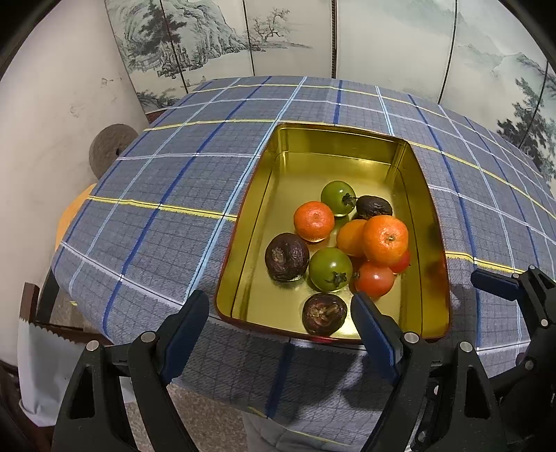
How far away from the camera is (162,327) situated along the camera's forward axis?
0.075m

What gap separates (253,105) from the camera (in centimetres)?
39.1

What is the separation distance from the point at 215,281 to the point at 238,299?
0.032 metres

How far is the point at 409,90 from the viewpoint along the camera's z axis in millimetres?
631

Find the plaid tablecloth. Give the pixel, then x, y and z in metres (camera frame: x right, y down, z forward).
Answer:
(166,194), at (-0.156, -0.057, 0.265)

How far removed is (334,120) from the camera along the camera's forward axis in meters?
0.333

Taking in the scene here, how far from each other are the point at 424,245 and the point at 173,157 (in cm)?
38.0

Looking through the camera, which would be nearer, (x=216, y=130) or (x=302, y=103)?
(x=216, y=130)

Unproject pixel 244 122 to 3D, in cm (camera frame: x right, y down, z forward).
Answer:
(-6.3, -20.7, 34.9)

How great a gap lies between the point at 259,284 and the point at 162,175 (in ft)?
0.786

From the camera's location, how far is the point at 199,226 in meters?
0.230

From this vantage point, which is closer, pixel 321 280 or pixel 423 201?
pixel 321 280

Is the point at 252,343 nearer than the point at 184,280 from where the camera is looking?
Yes

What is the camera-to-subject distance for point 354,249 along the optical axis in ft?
0.574

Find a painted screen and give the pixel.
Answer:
[215,38]

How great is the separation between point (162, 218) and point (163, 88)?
145.0 centimetres

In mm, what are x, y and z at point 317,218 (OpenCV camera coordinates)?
(35, -15, 188)

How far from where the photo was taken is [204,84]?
0.540 meters

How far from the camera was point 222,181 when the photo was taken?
0.873 ft
